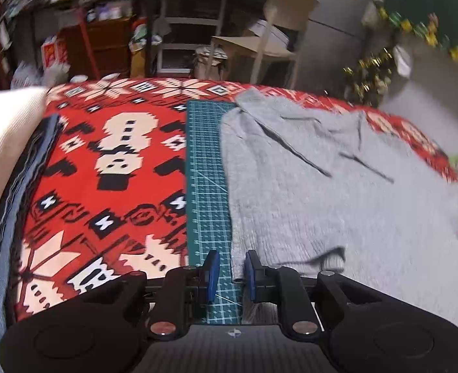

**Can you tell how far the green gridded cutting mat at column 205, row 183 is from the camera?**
About 226 millimeters

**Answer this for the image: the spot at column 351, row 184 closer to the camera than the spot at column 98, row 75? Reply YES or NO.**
YES

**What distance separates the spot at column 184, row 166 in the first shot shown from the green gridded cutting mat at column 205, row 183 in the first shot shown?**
About 33 millimeters

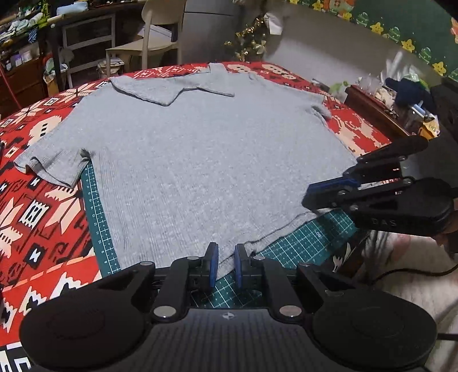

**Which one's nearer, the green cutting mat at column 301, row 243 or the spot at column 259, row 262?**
The spot at column 259, row 262

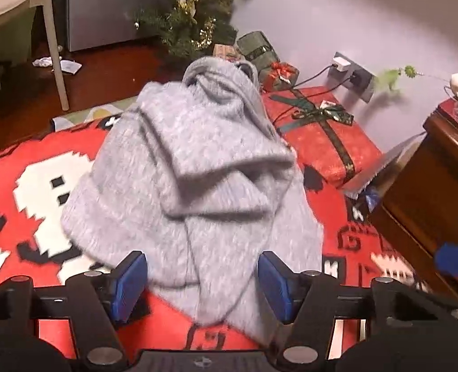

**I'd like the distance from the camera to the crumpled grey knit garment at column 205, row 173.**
About 152 millimeters

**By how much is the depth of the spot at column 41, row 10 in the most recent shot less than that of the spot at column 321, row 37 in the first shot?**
254 millimeters

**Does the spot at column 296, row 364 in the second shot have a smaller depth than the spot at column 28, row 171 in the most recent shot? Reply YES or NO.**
YES

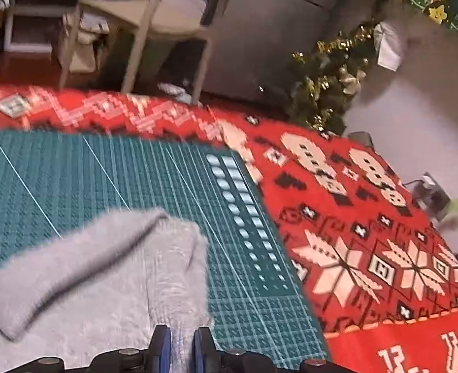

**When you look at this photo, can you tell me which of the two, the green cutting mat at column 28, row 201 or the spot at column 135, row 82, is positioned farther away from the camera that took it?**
The spot at column 135, row 82

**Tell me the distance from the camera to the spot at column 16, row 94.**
About 353 millimeters

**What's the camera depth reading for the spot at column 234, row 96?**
About 1786 millimeters

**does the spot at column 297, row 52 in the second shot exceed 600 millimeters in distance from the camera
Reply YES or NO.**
YES

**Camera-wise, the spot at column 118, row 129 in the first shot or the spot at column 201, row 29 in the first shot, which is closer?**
The spot at column 118, row 129 in the first shot

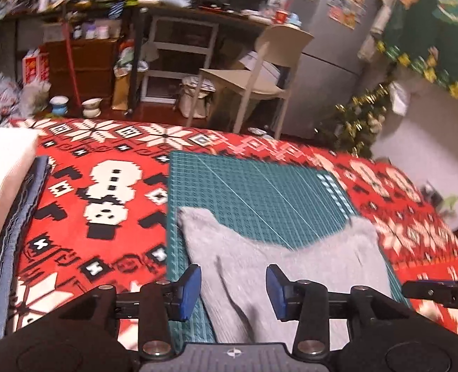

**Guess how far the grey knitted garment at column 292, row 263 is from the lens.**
About 252 millimeters

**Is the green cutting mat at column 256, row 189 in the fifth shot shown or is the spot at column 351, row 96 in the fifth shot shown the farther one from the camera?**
The spot at column 351, row 96 in the fifth shot shown

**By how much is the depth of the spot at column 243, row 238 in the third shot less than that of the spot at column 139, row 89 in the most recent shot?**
1567 millimeters

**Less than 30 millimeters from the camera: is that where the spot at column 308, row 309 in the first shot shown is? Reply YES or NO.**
NO

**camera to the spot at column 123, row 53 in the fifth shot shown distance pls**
About 1476 millimeters

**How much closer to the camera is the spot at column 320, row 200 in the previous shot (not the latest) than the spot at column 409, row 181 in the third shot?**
161 millimeters

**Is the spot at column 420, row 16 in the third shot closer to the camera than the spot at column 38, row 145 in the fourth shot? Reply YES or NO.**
NO

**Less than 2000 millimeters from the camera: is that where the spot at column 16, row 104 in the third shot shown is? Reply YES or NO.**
YES

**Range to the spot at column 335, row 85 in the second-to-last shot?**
About 1511 millimeters

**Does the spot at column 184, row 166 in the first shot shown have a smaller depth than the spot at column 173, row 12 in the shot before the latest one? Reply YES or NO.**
YES

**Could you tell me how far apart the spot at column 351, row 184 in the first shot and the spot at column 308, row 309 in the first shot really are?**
About 232 millimeters

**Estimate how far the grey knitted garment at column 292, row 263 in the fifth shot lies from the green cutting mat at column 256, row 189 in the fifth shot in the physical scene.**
About 143 millimeters

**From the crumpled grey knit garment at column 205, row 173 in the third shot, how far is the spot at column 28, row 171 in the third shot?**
About 154 millimeters

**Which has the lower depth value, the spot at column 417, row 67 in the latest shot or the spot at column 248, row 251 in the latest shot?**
The spot at column 248, row 251 in the latest shot

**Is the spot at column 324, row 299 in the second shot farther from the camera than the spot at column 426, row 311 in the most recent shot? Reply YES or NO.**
NO

